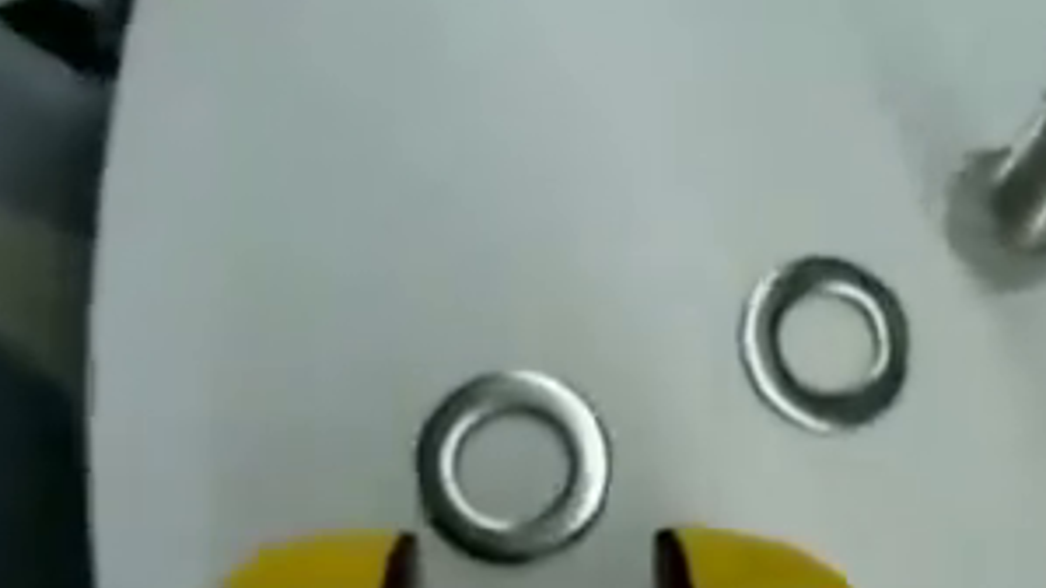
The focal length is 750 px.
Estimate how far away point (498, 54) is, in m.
0.185
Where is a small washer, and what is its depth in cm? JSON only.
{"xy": [488, 400], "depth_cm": 14.1}
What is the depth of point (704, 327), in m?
0.143
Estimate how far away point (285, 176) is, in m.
0.174
